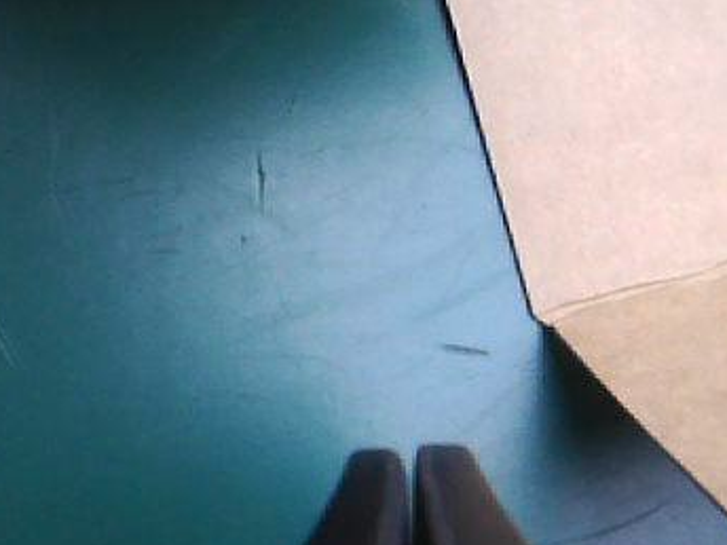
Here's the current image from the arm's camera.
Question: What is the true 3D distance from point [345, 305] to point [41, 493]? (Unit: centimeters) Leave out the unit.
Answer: 6.1

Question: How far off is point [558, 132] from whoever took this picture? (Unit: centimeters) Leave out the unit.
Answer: 19.9

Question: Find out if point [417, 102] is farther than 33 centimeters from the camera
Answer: no

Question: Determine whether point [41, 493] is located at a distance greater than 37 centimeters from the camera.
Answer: no

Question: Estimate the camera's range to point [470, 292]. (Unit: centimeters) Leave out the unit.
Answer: 19.3

